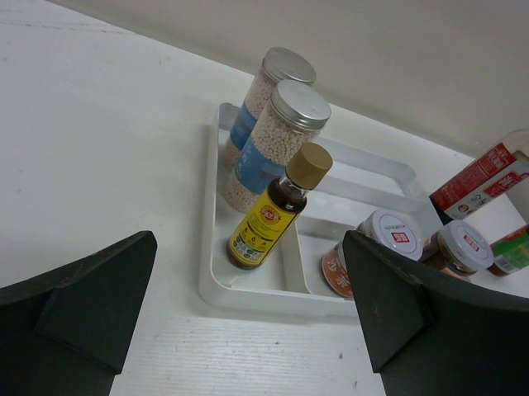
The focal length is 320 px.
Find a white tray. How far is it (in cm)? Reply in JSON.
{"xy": [289, 285], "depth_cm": 33.6}
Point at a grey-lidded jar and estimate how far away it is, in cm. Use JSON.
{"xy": [294, 115], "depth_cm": 27.9}
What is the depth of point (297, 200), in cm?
26.3
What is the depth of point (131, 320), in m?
0.12
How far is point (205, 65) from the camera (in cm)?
55.5
